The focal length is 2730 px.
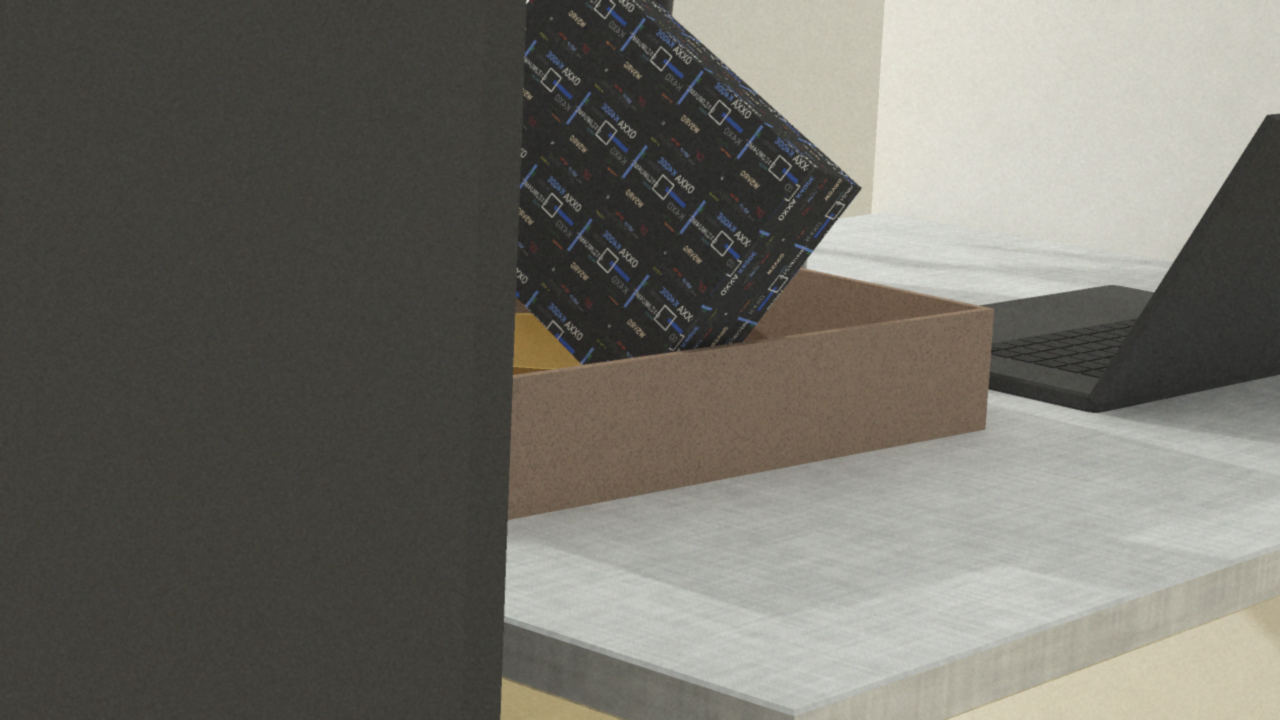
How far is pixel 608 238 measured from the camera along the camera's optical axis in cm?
151.2

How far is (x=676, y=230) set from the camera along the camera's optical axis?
1.489m

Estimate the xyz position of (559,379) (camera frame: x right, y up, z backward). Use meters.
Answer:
(-0.042, -0.010, -1.414)

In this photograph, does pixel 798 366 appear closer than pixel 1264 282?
Yes

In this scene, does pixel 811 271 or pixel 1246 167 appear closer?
pixel 1246 167

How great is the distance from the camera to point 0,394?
1131 mm

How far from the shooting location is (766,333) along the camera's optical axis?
1.784m

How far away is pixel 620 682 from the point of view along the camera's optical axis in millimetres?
1196

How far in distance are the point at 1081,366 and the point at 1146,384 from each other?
0.069 meters

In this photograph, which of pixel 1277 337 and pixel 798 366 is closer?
pixel 798 366

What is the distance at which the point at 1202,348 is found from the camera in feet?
5.775

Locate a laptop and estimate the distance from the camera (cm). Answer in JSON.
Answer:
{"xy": [1182, 322], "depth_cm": 171.3}

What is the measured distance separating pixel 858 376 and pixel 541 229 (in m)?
0.203

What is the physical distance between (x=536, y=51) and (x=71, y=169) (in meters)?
0.516

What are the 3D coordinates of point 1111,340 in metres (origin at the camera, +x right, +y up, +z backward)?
(0.328, 0.014, -1.896)

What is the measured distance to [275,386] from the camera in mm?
1011

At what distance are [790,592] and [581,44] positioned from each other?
390mm

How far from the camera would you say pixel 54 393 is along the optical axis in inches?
43.51
